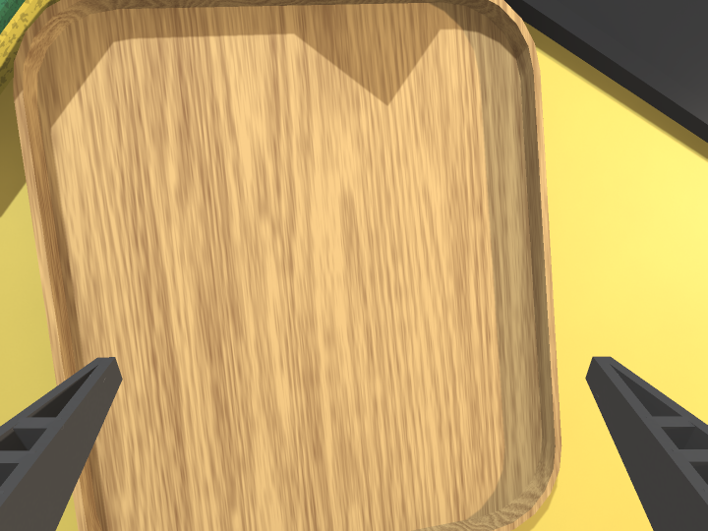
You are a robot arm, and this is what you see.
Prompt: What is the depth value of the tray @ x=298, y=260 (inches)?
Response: about 8.0 inches

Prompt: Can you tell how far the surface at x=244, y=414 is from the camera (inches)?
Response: about 8.0 inches

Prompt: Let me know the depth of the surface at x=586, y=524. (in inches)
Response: about 9.4 inches

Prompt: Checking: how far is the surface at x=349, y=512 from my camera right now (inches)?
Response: about 8.4 inches

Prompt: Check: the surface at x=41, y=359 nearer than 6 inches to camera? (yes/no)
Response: no

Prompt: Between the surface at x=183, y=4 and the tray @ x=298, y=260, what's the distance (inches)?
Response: about 4.2 inches

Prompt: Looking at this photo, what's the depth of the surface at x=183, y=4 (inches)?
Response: about 7.3 inches

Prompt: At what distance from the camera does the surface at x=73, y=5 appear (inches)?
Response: about 6.8 inches

